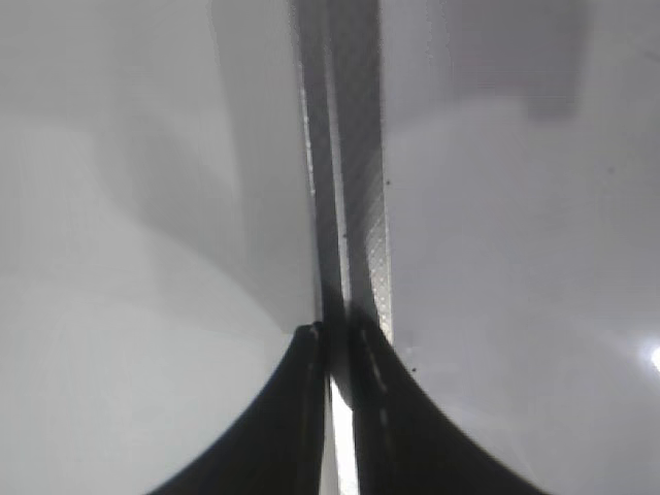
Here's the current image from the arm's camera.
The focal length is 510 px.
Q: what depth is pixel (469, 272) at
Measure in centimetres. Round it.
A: around 11 centimetres
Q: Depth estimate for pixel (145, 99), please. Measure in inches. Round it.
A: around 4 inches
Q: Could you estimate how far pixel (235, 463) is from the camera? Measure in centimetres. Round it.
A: around 7 centimetres
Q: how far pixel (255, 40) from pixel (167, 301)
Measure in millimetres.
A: around 60 millimetres
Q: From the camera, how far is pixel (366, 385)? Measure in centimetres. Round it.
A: around 9 centimetres
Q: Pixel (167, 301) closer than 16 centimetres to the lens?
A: yes
